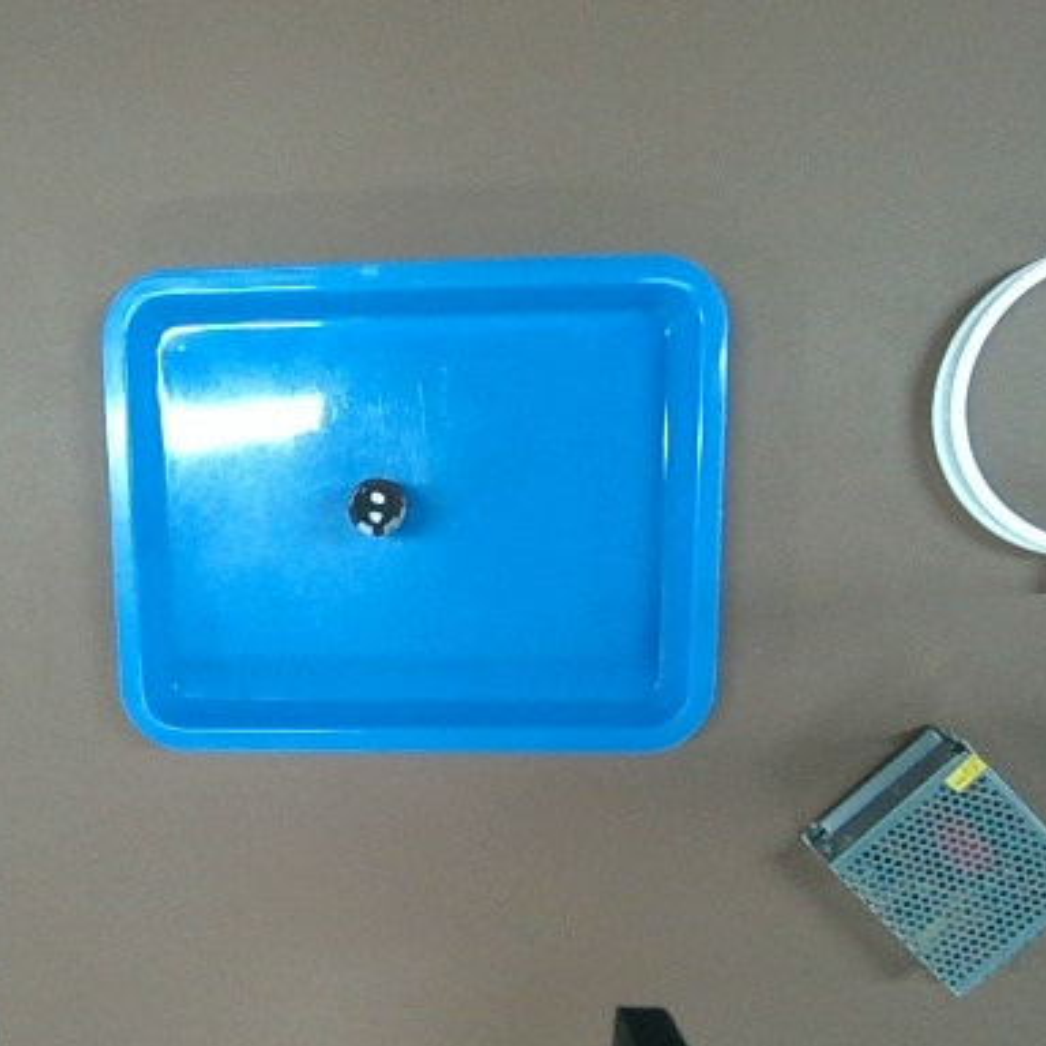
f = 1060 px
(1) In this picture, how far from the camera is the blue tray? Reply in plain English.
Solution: The z-distance from the camera to the blue tray is 23.2 inches.
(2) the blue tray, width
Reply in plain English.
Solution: The blue tray is roughly 13.1 inches across.
